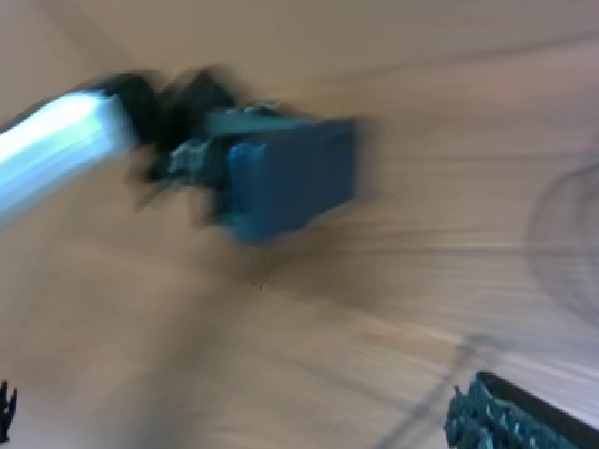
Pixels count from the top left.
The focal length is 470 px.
The point at x=483, y=99 lies at roughly 599 mm from the camera.
Measured from the camera, the point at x=233, y=438 is 515 mm away.
The distance from the camera to the point at x=548, y=371 is 405 mm.
From the lens, the point at x=179, y=262 is about 739 mm away.
The point at x=120, y=113 is at a depth of 378 mm.
The distance from the camera to the point at x=330, y=433 comes out to 465 mm.
From the look of it, the point at x=62, y=76 is 966 mm from the camera.
